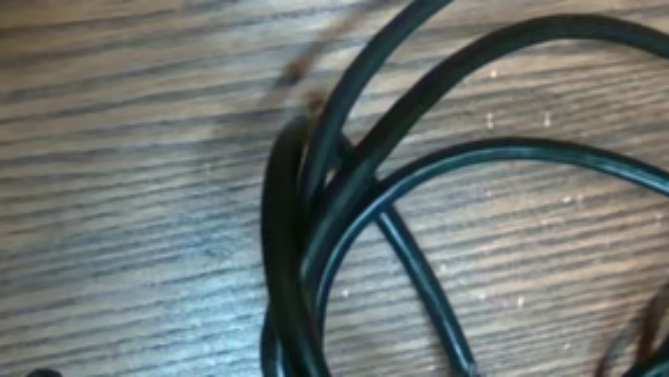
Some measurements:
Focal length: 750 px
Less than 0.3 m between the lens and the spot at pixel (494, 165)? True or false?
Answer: true
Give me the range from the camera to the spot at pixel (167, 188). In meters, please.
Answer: 0.15 m, roughly.
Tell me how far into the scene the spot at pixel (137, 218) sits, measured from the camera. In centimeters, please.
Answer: About 15 cm.
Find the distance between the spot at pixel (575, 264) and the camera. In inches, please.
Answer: 7 in, roughly.
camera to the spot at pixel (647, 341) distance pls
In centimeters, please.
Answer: About 19 cm from the camera.
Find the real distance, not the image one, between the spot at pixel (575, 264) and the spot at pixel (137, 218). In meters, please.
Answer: Just about 0.10 m.
